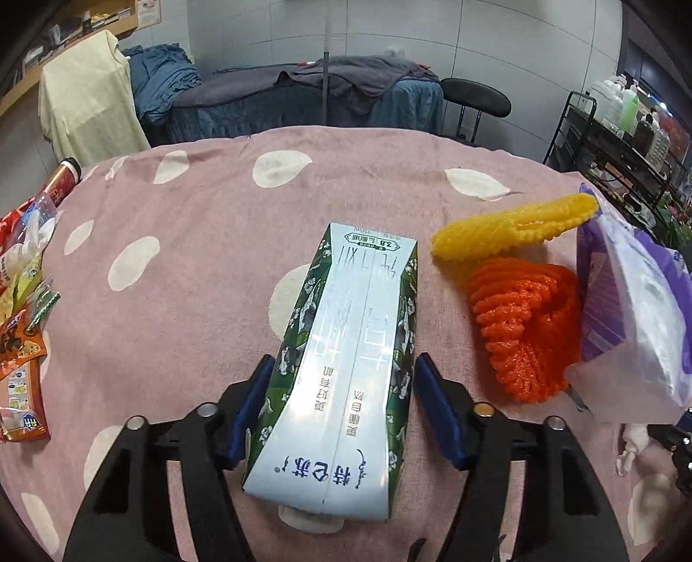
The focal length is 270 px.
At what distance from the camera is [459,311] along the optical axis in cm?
14.6

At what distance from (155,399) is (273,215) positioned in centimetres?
16.8

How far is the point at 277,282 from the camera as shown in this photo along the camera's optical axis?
0.554 ft

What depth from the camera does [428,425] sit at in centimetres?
10.9

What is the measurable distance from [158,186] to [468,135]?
4.023 ft

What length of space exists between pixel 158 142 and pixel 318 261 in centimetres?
169.0

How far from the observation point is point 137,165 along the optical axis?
0.312 metres

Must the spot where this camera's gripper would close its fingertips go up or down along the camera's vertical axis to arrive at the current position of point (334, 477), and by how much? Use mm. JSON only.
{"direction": "down", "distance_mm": 18}

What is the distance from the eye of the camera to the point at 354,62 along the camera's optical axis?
0.606 m

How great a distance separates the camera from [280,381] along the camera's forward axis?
81 millimetres

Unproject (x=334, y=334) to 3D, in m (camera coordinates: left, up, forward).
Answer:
(0.004, -0.015, 0.090)

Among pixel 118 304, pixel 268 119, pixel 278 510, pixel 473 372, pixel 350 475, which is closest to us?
pixel 350 475

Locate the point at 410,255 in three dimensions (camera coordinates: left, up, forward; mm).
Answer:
(-29, 16, 117)

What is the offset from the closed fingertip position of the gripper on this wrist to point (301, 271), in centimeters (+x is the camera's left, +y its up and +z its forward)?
(3.0, 4.7, 4.3)

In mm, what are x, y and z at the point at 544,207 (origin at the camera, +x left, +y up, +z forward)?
(-87, 37, 90)

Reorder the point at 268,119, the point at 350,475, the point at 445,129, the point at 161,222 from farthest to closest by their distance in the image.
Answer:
the point at 445,129
the point at 268,119
the point at 161,222
the point at 350,475

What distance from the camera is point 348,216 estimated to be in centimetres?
20.0

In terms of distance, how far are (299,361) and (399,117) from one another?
2.686ft

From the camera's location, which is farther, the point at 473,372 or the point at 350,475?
the point at 473,372

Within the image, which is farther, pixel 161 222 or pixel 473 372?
pixel 161 222

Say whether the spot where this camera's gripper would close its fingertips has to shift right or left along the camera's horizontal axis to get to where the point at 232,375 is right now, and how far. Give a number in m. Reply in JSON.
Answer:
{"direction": "left", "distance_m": 0.063}

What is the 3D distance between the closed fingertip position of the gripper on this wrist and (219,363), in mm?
73

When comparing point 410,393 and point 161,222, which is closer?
point 410,393

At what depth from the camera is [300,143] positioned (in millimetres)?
281

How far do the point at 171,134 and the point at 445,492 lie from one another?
174.4 centimetres

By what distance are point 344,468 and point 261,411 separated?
0.110 feet

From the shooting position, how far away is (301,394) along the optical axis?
7.6cm
